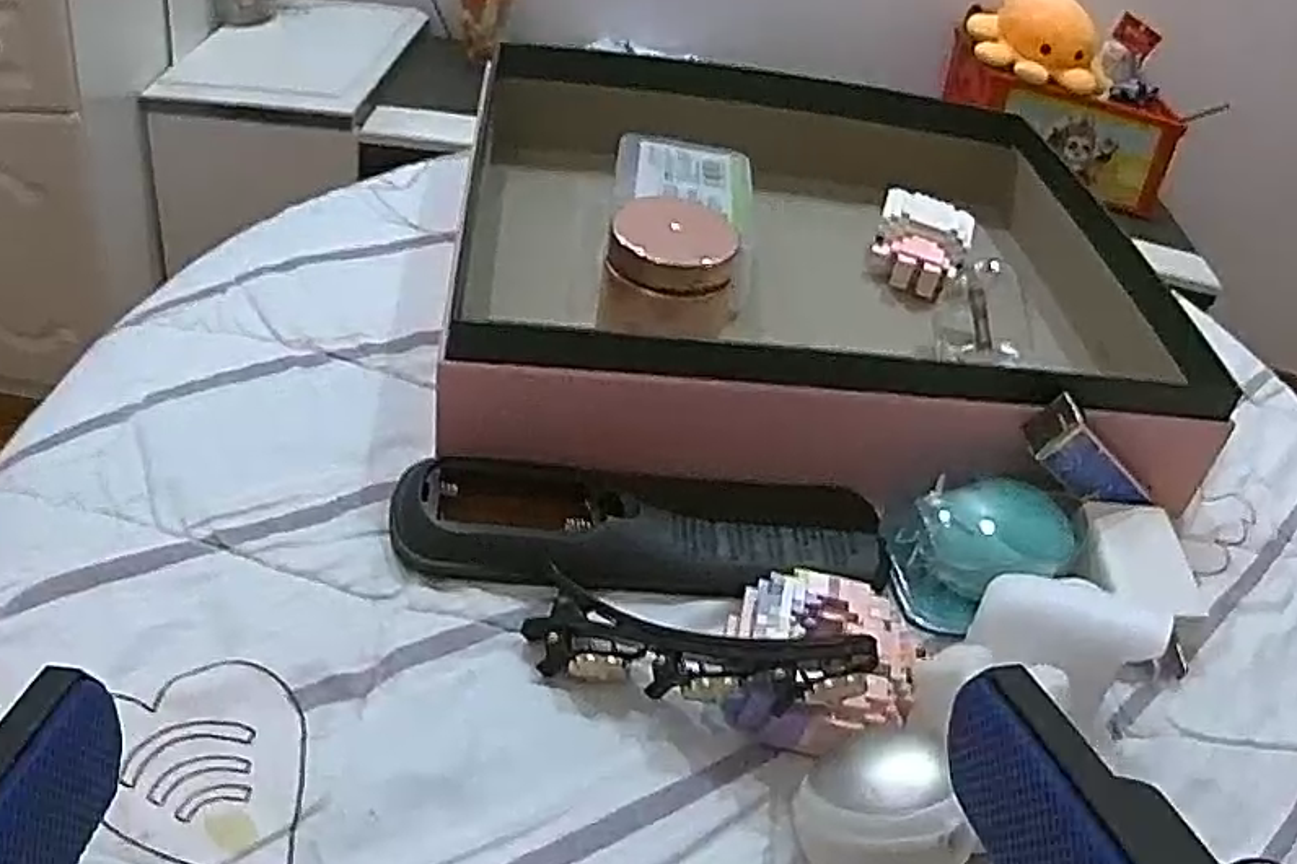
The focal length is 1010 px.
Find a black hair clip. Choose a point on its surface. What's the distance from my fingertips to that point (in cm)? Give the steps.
Where the fingertips would meet: at (525, 648), depth ~ 13.1 cm
Black hair clip: at (590, 639), depth ~ 25.9 cm
Forward = object depth - fingertip depth = 25.9 - 13.1 = 12.8 cm
Right of the fingertips ~ 1.7 cm
Down from the fingertips ~ 3.2 cm
Total distance = sqrt(forward**2 + right**2 + down**2) = sqrt(12.8**2 + 1.7**2 + 3.2**2) = 13.3 cm
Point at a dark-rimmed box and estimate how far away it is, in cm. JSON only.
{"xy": [825, 382], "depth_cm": 29.4}
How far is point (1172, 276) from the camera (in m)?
1.149
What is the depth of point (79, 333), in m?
1.291
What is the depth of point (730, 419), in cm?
30.1
